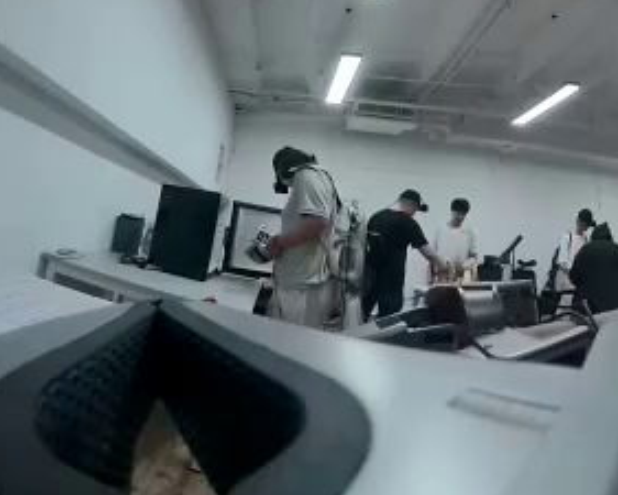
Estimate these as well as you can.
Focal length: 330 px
**Question:** Is the spot at pixel (207,58) nearer the camera than the spot at pixel (141,254) is? Answer yes or no.
**Answer:** No

**Question:** Is the spot at pixel (58,141) nearer the camera than the spot at pixel (322,106) is? Answer yes or no.
**Answer:** Yes

**Question:** Is the spot at pixel (302,245) nearer the camera than the spot at pixel (216,128) is? Answer yes or no.
**Answer:** Yes

**Question:** Estimate how far the spot at pixel (216,128) lies from the spot at pixel (322,106) in the physical scene. Give it in m.
**Answer:** Best guess: 1.89m.

**Question:** Where along the depth axis is the spot at pixel (51,278), counting from the camera (m)?
**Answer:** Around 1.24m.

